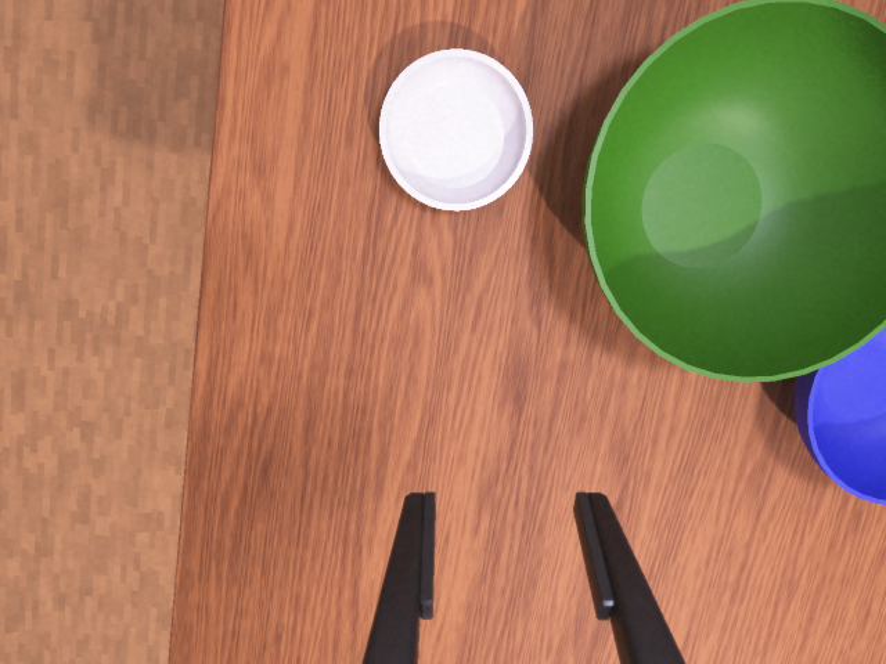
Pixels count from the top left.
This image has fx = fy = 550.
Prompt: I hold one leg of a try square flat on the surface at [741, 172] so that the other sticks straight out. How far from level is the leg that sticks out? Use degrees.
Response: 90 degrees

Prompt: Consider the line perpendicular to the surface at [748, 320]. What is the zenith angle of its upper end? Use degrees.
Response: 50 degrees

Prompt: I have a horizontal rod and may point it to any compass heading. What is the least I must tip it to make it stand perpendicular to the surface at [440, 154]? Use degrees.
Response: 90 degrees

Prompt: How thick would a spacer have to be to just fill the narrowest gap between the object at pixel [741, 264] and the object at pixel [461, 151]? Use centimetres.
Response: 3.7 cm

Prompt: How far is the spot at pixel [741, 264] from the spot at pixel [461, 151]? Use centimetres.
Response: 19.2 cm

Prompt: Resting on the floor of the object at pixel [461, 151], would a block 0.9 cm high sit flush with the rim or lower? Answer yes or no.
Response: Yes

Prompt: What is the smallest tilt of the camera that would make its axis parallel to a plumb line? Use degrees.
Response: 11 degrees

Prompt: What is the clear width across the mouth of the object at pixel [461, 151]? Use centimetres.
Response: 8.1 cm

